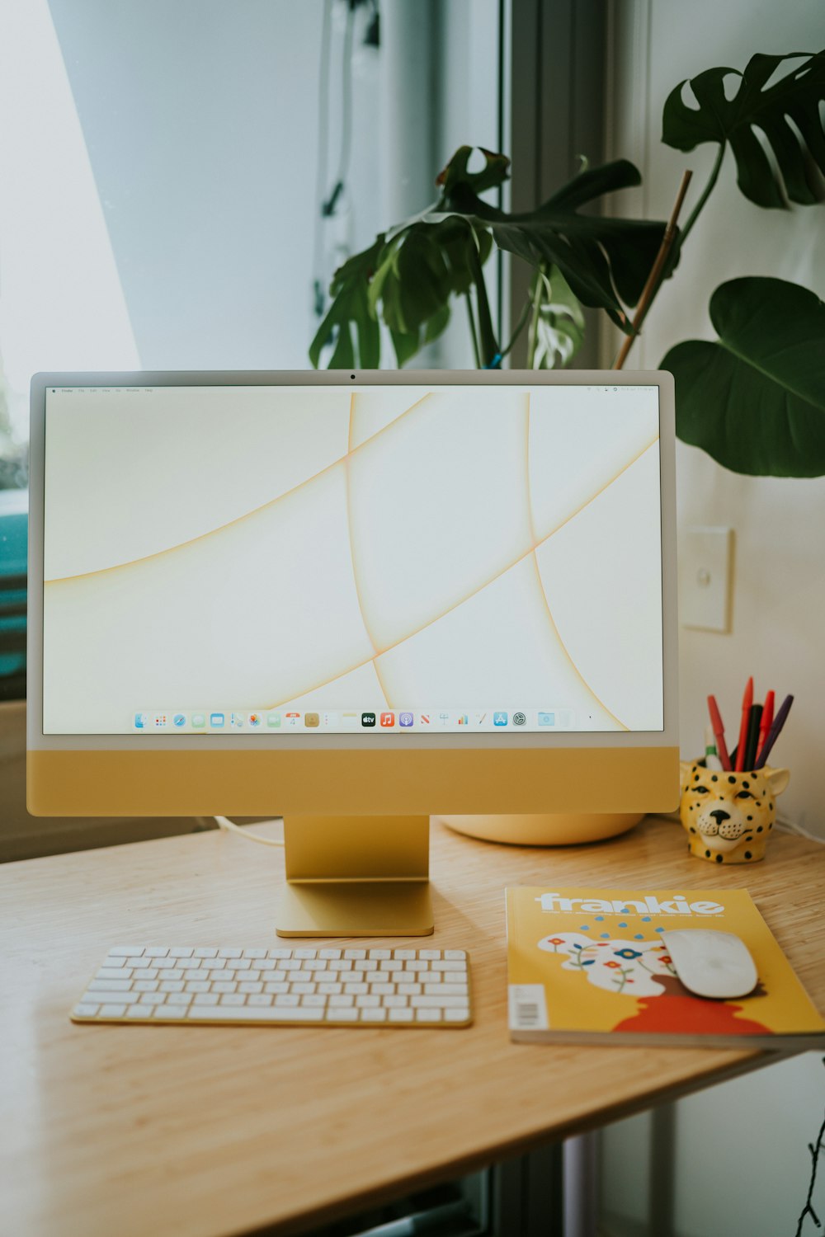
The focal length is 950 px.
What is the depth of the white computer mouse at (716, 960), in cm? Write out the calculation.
Edge pixels: (672, 964), (755, 964)
Real size across the line of sight ≈ 6.4 cm
Apparent size = 755 - 672 = 83 px
Distance from the camera = focal length · real size / apparent size = 950 · 6.4 / 83 = 73.3 cm
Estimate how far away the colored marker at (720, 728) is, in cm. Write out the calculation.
Edge pixels: (710, 694), (727, 771)
Real size across the line of sight ≈ 8.6 cm
Apparent size = √((727 - 710)² + (771 - 694)²) = 79 px
Distance from the camera = focal length · real size / apparent size = 950 · 8.6 / 79 = 103.4 cm
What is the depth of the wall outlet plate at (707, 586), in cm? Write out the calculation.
Edge pixels: (708, 526), (703, 631)
Real size across the line of sight ≈ 13.3 cm
Apparent size = √((708 - 703)² + (631 - 526)²) = 105 px
Distance from the camera = focal length · real size / apparent size = 950 · 13.3 / 105 = 120.3 cm
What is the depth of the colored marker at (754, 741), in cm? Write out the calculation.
Edge pixels: (757, 704), (748, 771)
Real size across the line of sight ≈ 7.2 cm
Apparent size = √((757 - 748)² + (771 - 704)²) = 68 px
Distance from the camera = focal length · real size / apparent size = 950 · 7.2 / 68 = 100.6 cm
